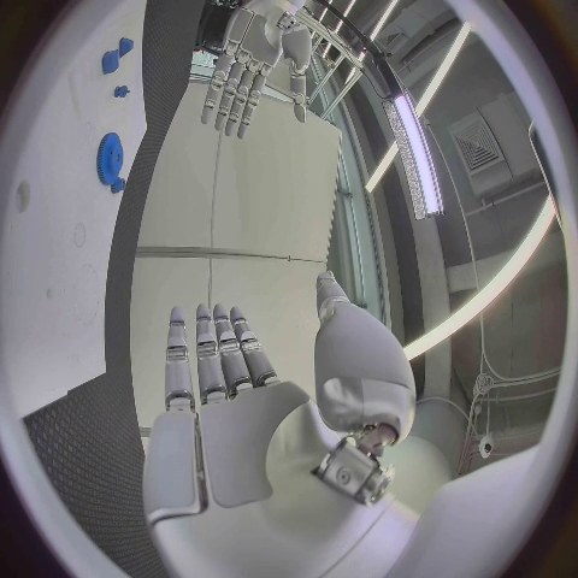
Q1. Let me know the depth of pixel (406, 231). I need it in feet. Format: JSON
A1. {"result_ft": 5.1}

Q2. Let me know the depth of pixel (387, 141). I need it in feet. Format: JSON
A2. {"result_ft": 4.8}

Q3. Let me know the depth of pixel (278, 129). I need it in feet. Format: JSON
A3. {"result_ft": 2.8}

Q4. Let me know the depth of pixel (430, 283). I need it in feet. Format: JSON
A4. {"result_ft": 4.5}

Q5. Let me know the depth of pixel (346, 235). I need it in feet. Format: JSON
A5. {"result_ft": 6.7}

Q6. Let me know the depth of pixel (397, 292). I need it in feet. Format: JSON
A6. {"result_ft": 5.6}

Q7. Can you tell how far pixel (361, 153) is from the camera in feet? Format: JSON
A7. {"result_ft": 5.4}

